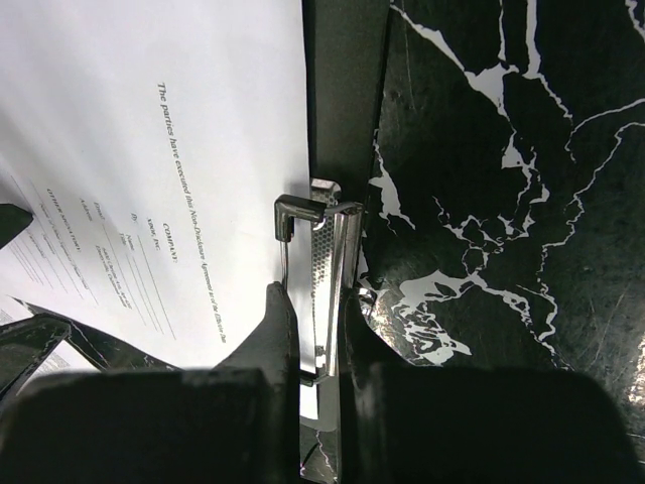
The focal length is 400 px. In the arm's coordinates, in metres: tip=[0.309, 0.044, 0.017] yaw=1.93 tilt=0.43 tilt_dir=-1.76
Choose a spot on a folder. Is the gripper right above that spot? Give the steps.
Folder: at (343, 91)
Going straight down, the gripper lands at: (325, 291)
Gap right in the picture ≈ 0.004 m
Gap up in the picture ≈ 0.074 m
Picture right, in the arm's axes = (cos(yaw), sin(yaw)) = (cos(1.93), sin(1.93)) = (-0.352, 0.936)
Picture up, in the arm's axes = (-sin(yaw), cos(yaw)) = (-0.936, -0.352)
Move = gap right × picture right + gap up × picture up = 0.004 × (-0.352, 0.936) + 0.074 × (-0.936, -0.352) = (-0.071, -0.022) m
New position = tip + move = (0.309, 0.044) + (-0.071, -0.022) = (0.238, 0.022) m
Length of the move = √((-0.071)² + (-0.022)²) = 0.074 m
Lined up (within 0.02 m)? 0.074 ≥ 0.02, so no
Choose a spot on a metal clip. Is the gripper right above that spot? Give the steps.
Metal clip: at (323, 243)
Going straight down, the gripper lands at: (325, 291)
Gap right in the picture ≈ -0.001 m
Gap up in the picture ≈ 0.024 m
Picture right, in the arm's axes = (cos(yaw), sin(yaw)) = (cos(1.93), sin(1.93)) = (-0.352, 0.936)
Picture up, in the arm's axes = (-sin(yaw), cos(yaw)) = (-0.936, -0.352)
Move = gap right × picture right + gap up × picture up = -0.001 × (-0.352, 0.936) + 0.024 × (-0.936, -0.352) = (-0.022, -0.009) m
New position = tip + move = (0.309, 0.044) + (-0.022, -0.009) = (0.287, 0.035) m
Length of the move = √((-0.022)² + (-0.009)²) = 0.024 m
Lined up (within 0.02 m)? 0.024 ≥ 0.02, so no
